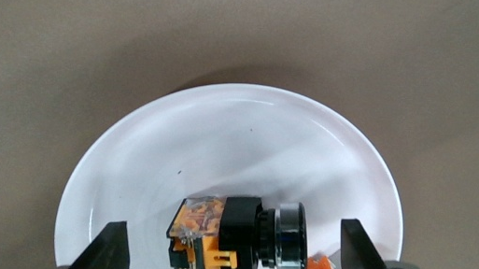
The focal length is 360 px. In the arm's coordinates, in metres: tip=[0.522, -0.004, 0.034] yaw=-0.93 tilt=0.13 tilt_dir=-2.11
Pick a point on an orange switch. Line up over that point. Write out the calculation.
Orange switch: at (237, 239)
Going straight down, the gripper lands at: (234, 184)
Error right in the image ~ 0.001 m
Error up in the image ~ -0.012 m
Image right, in the arm's axes = (cos(yaw), sin(yaw)) = (cos(-0.93), sin(-0.93)) = (0.598, -0.802)
Image up, in the arm's axes = (-sin(yaw), cos(yaw)) = (0.802, 0.598)
Move = error right * image right + error up * image up = 0.001 * (0.598, -0.802) + (-0.012) * (0.802, 0.598) = (-0.009, -0.008) m
New position = tip + move = (0.522, -0.004) + (-0.009, -0.008) = (0.513, -0.012) m
Distance to move = sqrt((-0.009)**2 + (-0.008)**2) = 0.012 m
Lined up before the move (within 0.02 m)? 0.012 < 0.02, so yes
